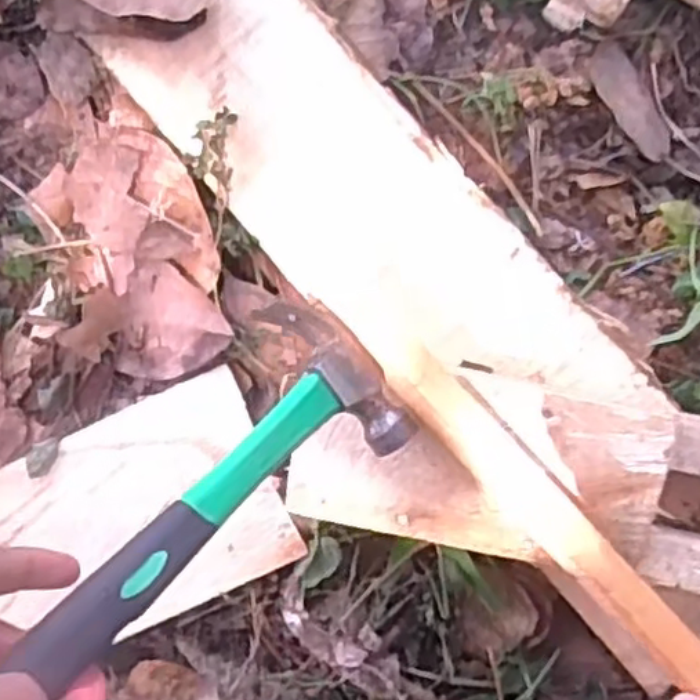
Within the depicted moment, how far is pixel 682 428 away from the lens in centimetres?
45.7

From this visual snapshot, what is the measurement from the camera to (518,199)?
52.6cm

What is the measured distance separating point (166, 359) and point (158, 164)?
4.63 inches

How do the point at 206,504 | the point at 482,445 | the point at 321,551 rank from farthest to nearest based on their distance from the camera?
the point at 321,551 > the point at 482,445 > the point at 206,504

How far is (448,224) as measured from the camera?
516 millimetres

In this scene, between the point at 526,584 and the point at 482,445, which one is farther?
the point at 526,584

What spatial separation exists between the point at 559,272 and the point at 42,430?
32.7 centimetres

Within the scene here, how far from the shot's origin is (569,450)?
44.3 centimetres

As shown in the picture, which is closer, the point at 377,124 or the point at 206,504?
the point at 206,504

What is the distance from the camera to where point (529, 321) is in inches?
20.11

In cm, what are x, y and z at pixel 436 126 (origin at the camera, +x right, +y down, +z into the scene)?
(5.2, -13.5, 53.4)

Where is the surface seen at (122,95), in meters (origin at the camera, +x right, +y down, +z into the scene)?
(-0.142, -0.158, 0.542)

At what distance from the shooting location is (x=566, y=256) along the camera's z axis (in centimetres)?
52.7

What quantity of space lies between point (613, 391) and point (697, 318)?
6.0cm

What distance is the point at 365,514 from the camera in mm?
456

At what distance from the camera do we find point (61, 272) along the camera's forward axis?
530 mm

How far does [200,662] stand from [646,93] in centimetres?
42.8

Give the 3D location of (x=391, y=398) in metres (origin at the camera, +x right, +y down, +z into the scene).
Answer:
(0.020, 0.024, 0.438)

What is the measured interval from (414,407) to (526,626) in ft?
0.53

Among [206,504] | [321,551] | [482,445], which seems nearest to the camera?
[206,504]

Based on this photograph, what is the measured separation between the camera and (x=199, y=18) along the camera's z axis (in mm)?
525

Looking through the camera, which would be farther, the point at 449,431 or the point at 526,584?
the point at 526,584

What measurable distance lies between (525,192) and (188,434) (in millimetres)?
247
